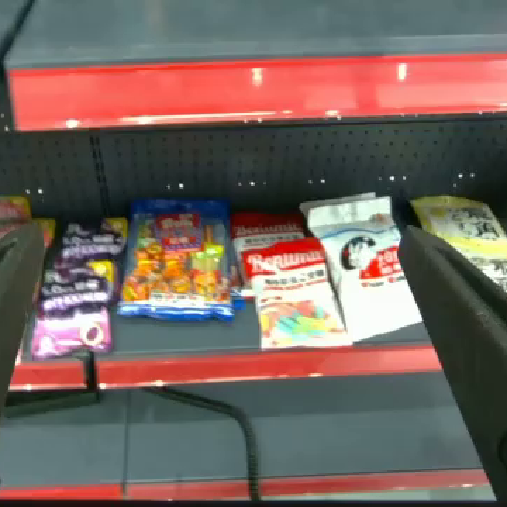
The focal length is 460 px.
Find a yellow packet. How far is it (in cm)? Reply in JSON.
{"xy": [454, 217], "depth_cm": 77.5}
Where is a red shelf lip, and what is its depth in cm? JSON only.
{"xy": [304, 89], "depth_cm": 32.1}
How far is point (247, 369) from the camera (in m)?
0.633
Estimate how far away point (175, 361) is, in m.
0.623
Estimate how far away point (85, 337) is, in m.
0.624
